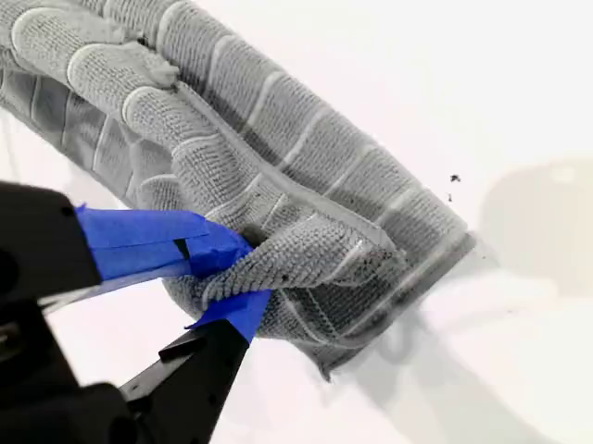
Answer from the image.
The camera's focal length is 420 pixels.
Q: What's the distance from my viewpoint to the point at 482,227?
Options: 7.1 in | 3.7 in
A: 7.1 in
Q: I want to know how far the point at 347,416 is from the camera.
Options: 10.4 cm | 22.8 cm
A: 22.8 cm
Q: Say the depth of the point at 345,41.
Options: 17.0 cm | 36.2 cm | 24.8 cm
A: 17.0 cm
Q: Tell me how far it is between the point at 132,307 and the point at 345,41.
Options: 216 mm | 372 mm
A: 216 mm
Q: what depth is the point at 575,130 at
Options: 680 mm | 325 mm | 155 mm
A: 155 mm
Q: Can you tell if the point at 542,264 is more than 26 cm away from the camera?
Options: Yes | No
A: No
